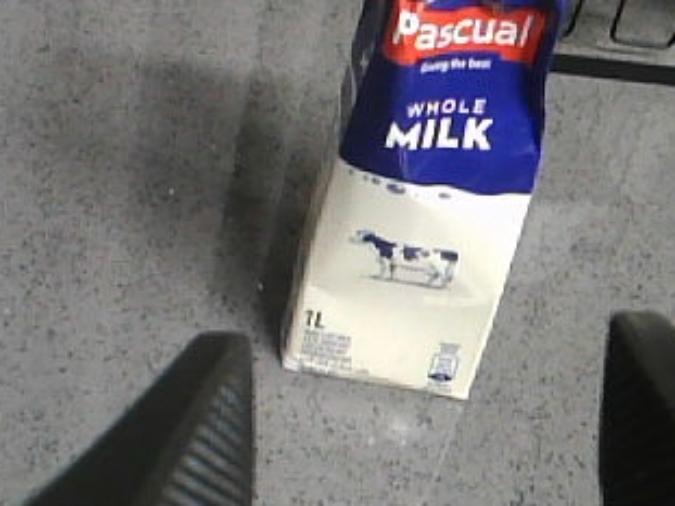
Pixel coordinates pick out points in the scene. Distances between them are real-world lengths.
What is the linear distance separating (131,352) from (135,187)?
0.10 m

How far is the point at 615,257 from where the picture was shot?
0.51 metres

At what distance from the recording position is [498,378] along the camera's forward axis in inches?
17.26

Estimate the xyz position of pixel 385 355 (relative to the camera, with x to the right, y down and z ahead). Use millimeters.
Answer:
(18, 38, 411)

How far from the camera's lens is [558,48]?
25.12 inches

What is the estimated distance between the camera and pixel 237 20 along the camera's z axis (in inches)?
23.89

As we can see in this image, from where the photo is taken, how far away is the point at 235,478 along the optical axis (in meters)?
0.11

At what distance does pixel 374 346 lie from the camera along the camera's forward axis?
1.341 ft

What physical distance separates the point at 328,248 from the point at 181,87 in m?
0.21

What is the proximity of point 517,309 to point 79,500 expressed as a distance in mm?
396

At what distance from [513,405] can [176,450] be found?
1.140ft

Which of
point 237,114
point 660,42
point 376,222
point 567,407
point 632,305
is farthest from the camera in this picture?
point 660,42

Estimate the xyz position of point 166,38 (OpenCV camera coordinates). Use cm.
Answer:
(-9.3, -11.6, 58.1)

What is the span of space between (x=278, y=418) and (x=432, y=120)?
133 millimetres

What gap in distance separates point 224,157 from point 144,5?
138 millimetres

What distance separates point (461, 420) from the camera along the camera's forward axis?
0.42 meters

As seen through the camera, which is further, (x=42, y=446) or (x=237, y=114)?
(x=237, y=114)

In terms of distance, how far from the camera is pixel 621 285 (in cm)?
49.4

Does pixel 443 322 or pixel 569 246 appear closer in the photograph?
pixel 443 322

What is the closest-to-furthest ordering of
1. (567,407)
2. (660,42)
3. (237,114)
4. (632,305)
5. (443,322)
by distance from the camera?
(443,322), (567,407), (632,305), (237,114), (660,42)

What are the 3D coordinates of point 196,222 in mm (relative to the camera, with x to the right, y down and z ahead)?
(-61, -14, 477)

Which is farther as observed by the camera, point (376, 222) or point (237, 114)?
point (237, 114)

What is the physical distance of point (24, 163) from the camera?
487mm
